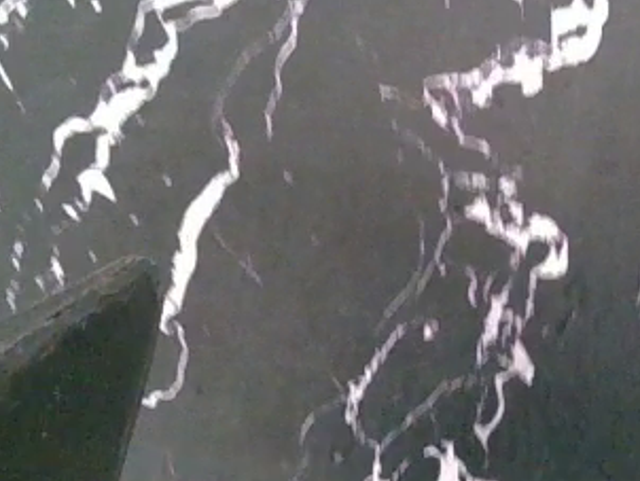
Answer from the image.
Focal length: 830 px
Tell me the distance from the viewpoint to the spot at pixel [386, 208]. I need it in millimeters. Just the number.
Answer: 231
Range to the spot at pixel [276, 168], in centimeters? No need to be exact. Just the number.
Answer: 25
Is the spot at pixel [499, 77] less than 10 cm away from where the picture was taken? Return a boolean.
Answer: false
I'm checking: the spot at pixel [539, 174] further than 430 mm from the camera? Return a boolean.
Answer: false
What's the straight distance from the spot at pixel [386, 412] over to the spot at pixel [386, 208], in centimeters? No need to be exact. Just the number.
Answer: 6
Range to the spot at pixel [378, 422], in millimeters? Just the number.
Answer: 209
